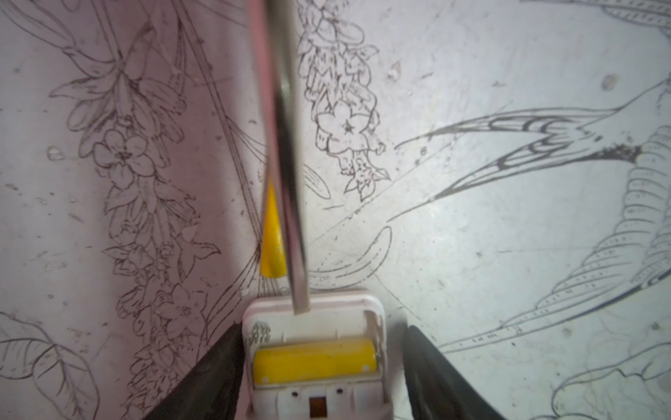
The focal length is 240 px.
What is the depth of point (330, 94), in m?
0.086
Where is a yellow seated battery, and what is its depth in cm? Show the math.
Position in the image: (314, 363)
Endpoints: (253, 367), (375, 354)
Size in the image = √((375 - 253)² + (367 - 354)²) = 123 px
True size ≈ 4.4 cm
Distance from the camera = focal length · true size / size in the image = 240 · 4.4 / 123 = 8.6 cm
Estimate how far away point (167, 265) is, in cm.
9.5
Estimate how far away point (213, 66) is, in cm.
8.6
